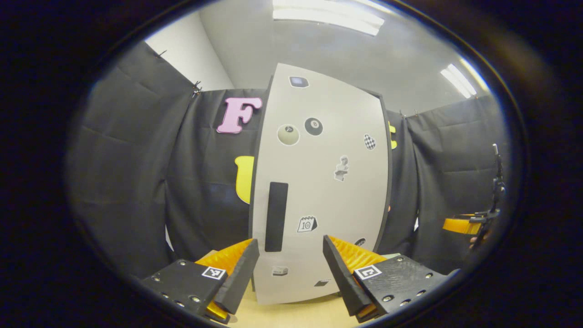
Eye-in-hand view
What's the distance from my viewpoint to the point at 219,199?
Close to 784 mm.
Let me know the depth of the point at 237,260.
90 mm, roughly.
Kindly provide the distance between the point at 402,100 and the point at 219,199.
Best guess: 2499 mm.
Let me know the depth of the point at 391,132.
The camera is 913 mm from the point at 391,132.
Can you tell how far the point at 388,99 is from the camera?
1603 mm, roughly.
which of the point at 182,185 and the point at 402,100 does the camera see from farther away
It would be the point at 402,100.
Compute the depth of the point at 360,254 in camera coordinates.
92 mm.
